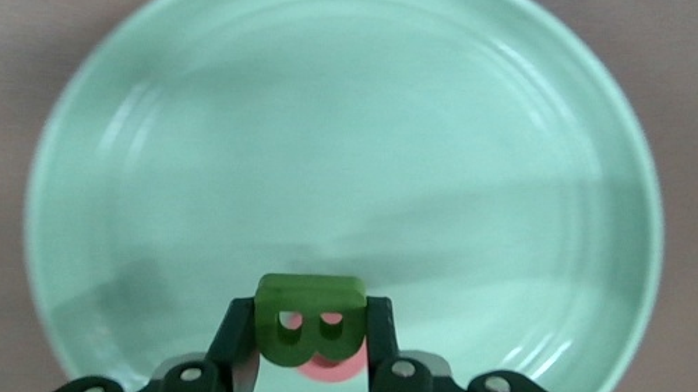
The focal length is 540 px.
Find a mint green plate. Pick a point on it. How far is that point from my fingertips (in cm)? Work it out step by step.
Where the fingertips would meet: pixel (309, 327), depth ≈ 16.4 cm
Mint green plate: pixel (362, 110), depth ≈ 17.9 cm
Forward = object depth - fingertip depth = 17.9 - 16.4 = 1.5 cm
Right of the fingertips ≈ 1.6 cm
Down from the fingertips ≈ -6.6 cm
Straight-line distance = √(forward² + right² + down²) = √(1.5² + 1.6² + (-6.6)²) = 7.0 cm
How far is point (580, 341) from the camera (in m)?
0.18
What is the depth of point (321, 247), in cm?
19.2
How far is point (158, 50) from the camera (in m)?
0.16
